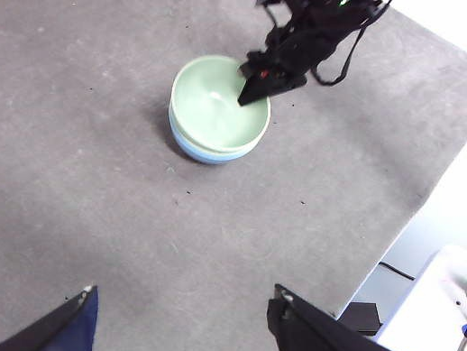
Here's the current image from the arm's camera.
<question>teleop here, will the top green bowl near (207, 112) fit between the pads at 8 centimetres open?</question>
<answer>no</answer>
